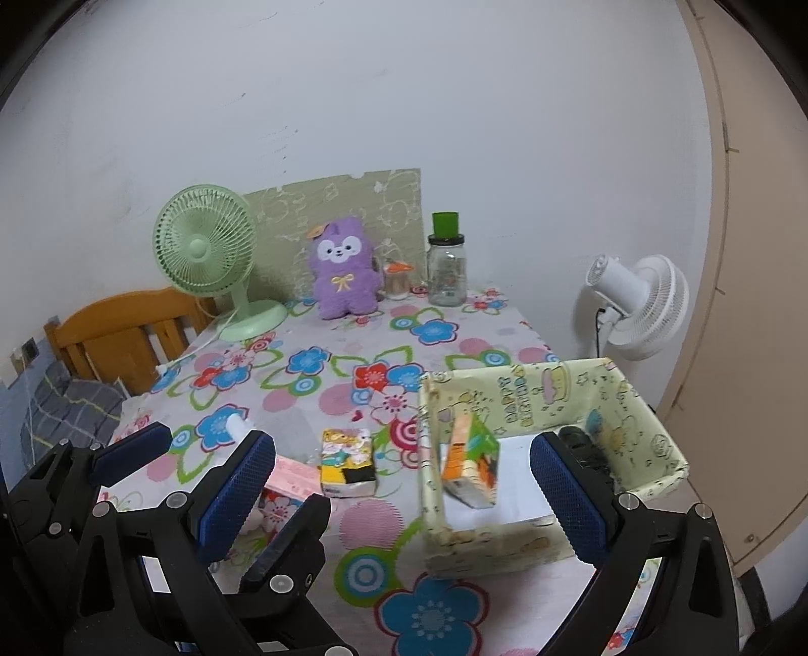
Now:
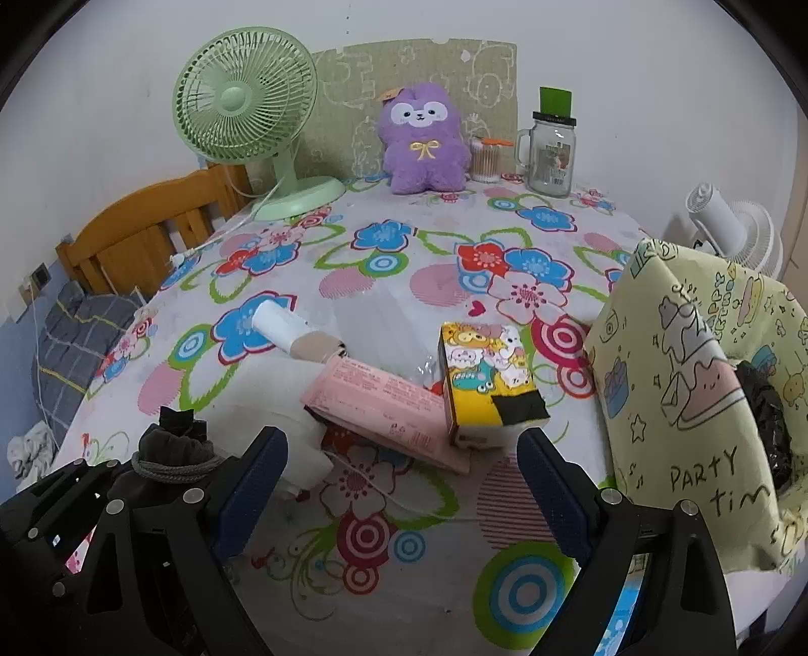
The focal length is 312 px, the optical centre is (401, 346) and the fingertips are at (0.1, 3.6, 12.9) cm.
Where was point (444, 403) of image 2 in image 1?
[319, 474]
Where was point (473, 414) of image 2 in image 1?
[330, 478]
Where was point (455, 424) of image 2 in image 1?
[321, 483]
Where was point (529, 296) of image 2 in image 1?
[395, 404]
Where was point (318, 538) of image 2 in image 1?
[258, 543]
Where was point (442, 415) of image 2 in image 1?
[320, 480]
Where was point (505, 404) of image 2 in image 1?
[350, 473]
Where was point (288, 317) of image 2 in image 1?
[243, 423]
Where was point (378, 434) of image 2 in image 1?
[285, 491]
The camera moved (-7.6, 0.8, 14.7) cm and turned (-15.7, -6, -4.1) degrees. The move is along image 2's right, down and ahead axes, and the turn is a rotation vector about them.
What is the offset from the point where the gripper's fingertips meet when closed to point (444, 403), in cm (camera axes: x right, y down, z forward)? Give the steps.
In image 1: (319, 474)
Lens distortion: too large to triangulate
Depth by eye ≈ 17.0 cm
Right of the camera = (x - centre x) × depth / focal length = (444 - 401) × 17.0 / 312 = 2.3 cm
Down from the camera = (y - centre y) × depth / focal length = (403 - 346) × 17.0 / 312 = 3.1 cm
Offset = (right, down, depth) - fingertips = (2.3, 3.1, 17.0) - (0.1, 3.6, 12.9) = (2.2, -0.5, 4.1) cm
Between the fingers? no
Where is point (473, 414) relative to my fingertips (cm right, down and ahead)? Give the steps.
In image 1: (330, 478)
Lens distortion: too large to triangulate
Depth by eye ≈ 14.3 cm
Right of the camera = (x - centre x) × depth / focal length = (473 - 401) × 14.3 / 312 = 3.3 cm
Down from the camera = (y - centre y) × depth / focal length = (414 - 346) × 14.3 / 312 = 3.1 cm
Offset = (right, down, depth) - fingertips = (3.3, 3.1, 14.3) - (0.1, 3.6, 12.9) = (3.2, -0.5, 1.4) cm
Between the fingers? maybe
